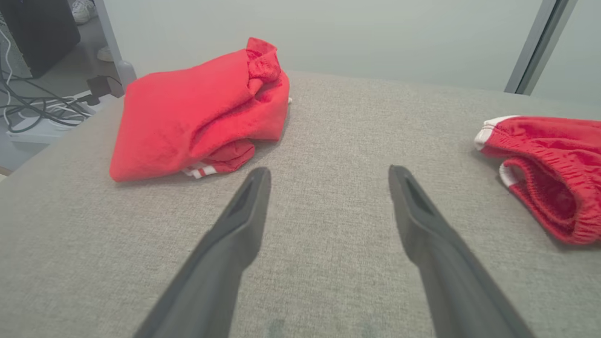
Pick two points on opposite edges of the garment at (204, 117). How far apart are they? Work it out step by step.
Real span ~ 15.0 cm
Edges: (114, 150), (288, 87)
Apparent span = sqrt((288 - 114)**2 + (150 - 87)**2) = 185 px
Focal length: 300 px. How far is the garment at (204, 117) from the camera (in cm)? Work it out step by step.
Distance from the camera = focal length * real span / apparent span = 300 * 15.0 / 185 = 24.3 cm
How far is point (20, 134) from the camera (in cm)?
86.8
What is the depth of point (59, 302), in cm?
16.0
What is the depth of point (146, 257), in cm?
18.2
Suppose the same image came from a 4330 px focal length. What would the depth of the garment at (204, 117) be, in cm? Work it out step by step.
Distance from the camera = focal length * real span / apparent span = 4330 * 15.0 / 185 = 351.1 cm
